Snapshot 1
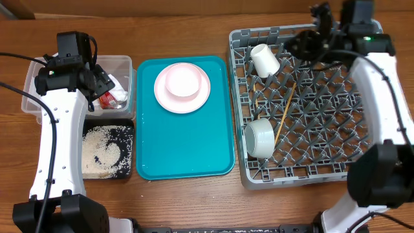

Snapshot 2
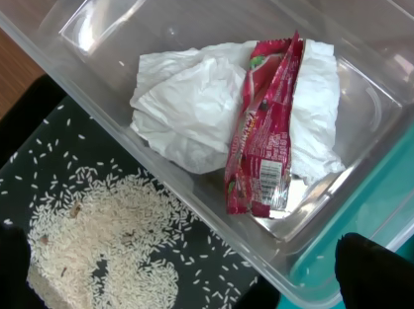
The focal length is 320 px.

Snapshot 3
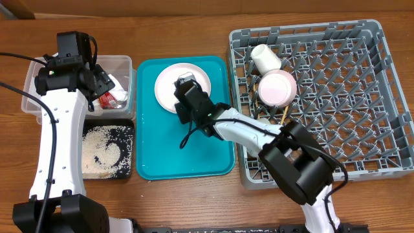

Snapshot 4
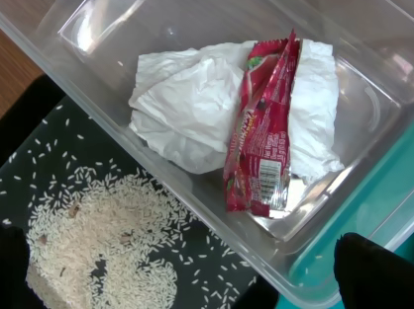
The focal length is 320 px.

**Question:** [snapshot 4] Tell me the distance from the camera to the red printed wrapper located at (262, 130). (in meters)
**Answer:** approximately 0.236 meters

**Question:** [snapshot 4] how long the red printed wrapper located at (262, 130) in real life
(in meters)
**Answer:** approximately 0.130 meters

